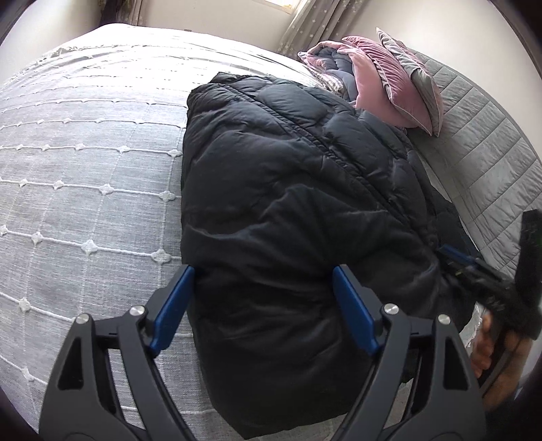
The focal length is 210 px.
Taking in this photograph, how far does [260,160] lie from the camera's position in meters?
0.126

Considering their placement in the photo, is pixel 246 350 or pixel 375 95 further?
pixel 375 95

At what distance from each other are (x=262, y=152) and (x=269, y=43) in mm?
2494

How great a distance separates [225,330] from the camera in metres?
0.102

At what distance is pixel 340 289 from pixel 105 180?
0.237 meters

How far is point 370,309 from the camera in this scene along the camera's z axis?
0.071m

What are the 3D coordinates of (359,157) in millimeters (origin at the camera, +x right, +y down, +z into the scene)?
(73, -44, 140)

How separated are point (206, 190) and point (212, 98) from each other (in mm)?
119

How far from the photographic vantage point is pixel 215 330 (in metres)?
0.103

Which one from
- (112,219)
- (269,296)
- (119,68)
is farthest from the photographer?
(119,68)

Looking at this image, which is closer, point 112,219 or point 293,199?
point 293,199

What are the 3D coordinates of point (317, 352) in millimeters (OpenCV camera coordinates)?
(31, 77, 96)

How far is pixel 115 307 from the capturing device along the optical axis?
121 mm

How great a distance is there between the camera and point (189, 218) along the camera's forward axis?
12.8 cm

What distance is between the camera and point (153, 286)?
0.475 feet

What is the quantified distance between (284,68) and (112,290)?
1.056 metres

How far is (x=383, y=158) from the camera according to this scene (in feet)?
0.494

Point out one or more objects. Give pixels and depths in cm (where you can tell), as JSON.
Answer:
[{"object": "black puffer jacket", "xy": [287, 210], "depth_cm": 11.7}, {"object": "grey bedspread", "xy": [84, 169]}, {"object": "grey quilted headboard", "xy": [491, 152]}]
